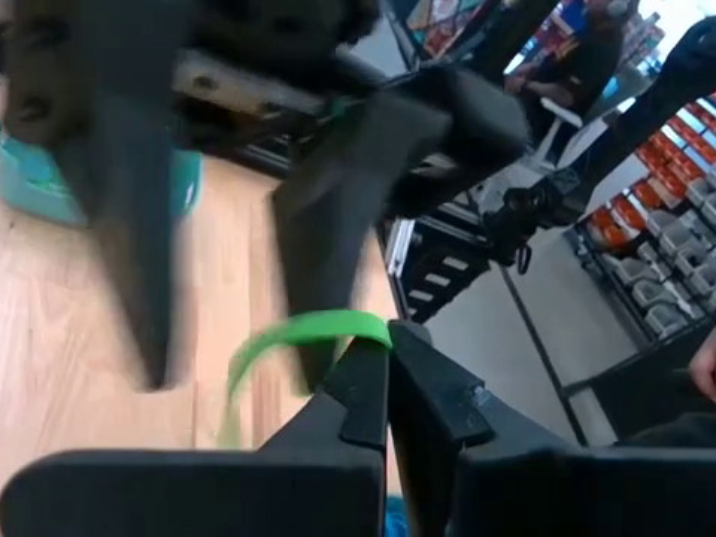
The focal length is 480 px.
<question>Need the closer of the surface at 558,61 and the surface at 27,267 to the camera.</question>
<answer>the surface at 27,267</answer>
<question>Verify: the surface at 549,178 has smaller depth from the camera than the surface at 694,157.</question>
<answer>yes</answer>
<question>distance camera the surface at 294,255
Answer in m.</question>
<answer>0.136 metres</answer>
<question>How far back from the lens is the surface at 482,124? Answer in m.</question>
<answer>0.147 metres</answer>
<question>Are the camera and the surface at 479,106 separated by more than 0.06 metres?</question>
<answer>yes</answer>
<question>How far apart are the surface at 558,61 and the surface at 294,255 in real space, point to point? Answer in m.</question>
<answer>3.155 metres</answer>
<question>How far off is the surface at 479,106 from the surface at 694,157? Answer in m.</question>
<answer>3.798 metres</answer>
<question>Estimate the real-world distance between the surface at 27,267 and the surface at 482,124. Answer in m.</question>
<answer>0.353 metres</answer>
